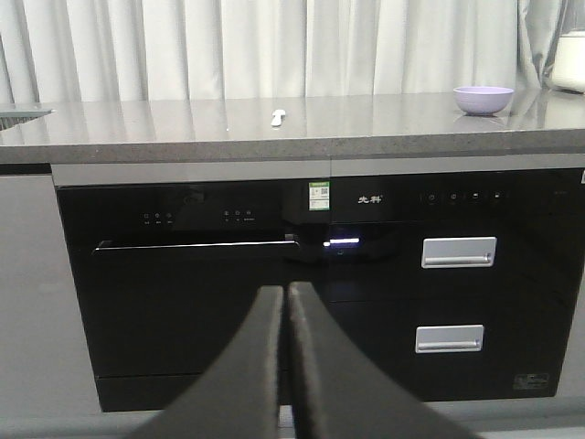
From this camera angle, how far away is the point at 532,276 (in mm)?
1073

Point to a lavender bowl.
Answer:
(483, 100)

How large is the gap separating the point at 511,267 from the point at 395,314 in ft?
0.938

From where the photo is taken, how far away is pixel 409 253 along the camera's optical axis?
3.438 feet

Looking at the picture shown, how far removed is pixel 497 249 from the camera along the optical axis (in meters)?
1.046

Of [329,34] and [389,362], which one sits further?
[329,34]

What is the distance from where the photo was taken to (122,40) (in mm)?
1494

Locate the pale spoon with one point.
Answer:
(279, 115)

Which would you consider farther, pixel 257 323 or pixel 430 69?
pixel 430 69

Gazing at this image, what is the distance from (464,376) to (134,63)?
4.458 ft

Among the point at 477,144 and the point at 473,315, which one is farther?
the point at 473,315

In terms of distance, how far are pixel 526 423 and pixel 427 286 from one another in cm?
53.6

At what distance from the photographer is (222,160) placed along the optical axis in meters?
0.960

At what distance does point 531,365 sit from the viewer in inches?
45.91

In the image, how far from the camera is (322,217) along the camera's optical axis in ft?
3.318

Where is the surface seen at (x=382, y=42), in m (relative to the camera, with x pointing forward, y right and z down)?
(1.472, 0.325, -0.510)

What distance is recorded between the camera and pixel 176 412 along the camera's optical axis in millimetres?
65

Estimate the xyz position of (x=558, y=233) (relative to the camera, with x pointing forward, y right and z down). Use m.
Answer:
(1.034, 0.621, 0.072)

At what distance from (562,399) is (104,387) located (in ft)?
3.899
